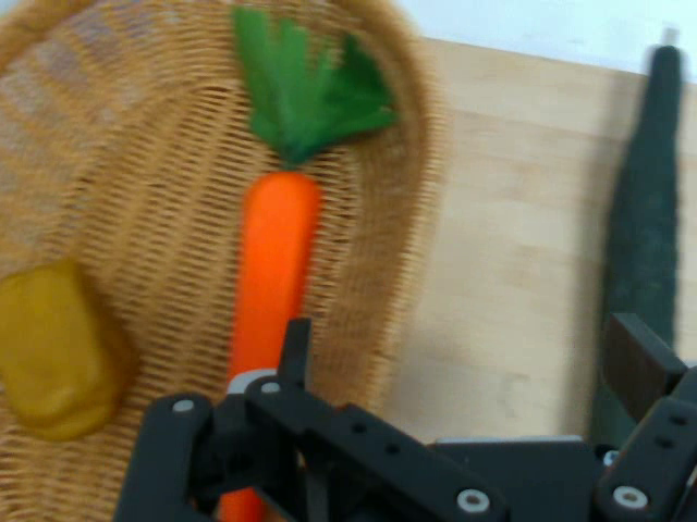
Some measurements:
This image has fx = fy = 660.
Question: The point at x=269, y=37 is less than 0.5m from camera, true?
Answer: Yes.

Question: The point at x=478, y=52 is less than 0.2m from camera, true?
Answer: No.

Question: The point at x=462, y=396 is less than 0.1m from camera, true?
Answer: No.

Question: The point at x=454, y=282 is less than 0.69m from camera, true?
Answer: Yes.

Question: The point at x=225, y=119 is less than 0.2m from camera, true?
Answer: No.

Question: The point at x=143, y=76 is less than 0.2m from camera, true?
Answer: No.

